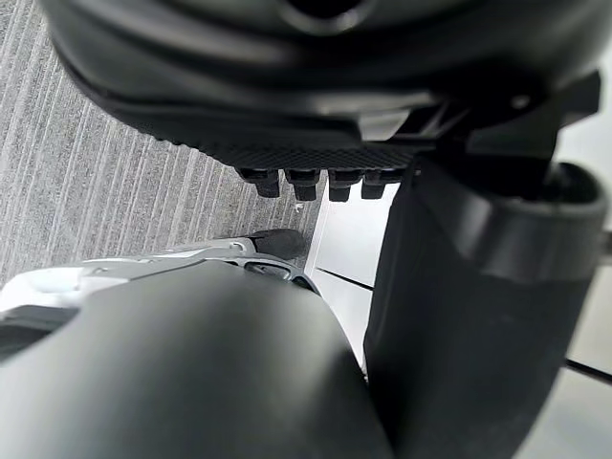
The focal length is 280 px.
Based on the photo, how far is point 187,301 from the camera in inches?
3.50

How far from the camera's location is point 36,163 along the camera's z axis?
1.710 feet

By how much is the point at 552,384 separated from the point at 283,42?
3.55 inches

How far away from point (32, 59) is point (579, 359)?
839 mm

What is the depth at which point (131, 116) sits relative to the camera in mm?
63

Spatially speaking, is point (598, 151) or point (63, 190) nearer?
point (598, 151)

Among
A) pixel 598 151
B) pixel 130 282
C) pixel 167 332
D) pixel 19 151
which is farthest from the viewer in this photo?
pixel 19 151

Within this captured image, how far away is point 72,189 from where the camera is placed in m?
0.535

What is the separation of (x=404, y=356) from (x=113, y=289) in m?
0.121

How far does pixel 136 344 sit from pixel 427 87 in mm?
72

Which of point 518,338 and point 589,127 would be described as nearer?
point 518,338

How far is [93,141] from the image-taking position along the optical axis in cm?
54.0

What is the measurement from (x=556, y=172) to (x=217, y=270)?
0.498 ft

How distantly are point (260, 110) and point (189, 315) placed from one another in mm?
53

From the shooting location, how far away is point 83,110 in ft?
1.755

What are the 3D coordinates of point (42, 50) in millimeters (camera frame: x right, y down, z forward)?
(-514, -363, 516)

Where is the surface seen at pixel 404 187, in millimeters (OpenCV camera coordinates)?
(19, -12, 61)

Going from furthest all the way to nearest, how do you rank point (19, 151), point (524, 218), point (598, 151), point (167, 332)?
point (19, 151)
point (598, 151)
point (167, 332)
point (524, 218)

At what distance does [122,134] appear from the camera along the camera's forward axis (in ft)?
1.804

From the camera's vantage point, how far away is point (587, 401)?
8.4 centimetres

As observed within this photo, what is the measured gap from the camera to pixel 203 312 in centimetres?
7.5

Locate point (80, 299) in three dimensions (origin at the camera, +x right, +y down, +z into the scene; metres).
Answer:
(-0.109, 0.025, 0.131)

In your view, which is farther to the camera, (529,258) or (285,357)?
(285,357)
